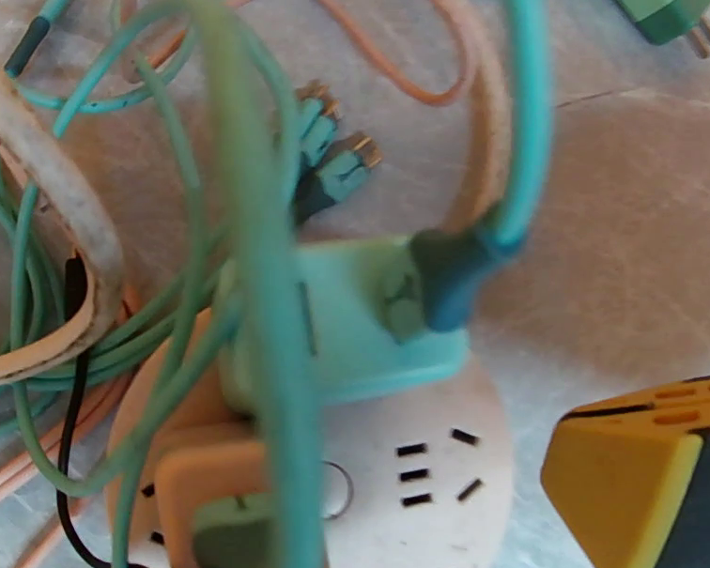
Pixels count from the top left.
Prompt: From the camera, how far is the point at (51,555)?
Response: 15.1 cm.

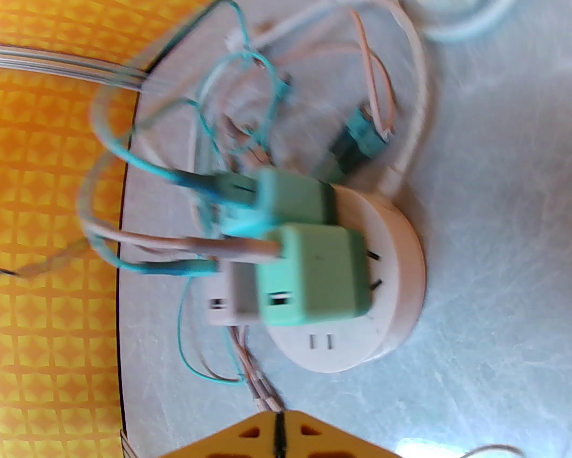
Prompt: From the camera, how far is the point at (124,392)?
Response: 54.3 cm.

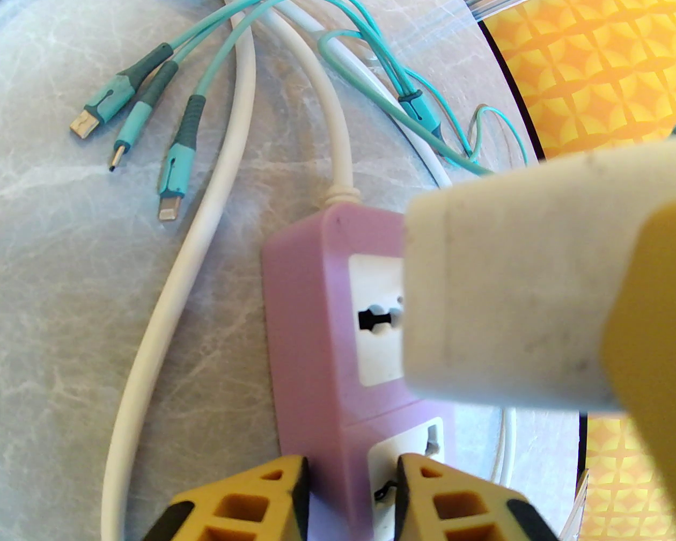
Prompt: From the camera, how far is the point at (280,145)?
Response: 12.0 cm.

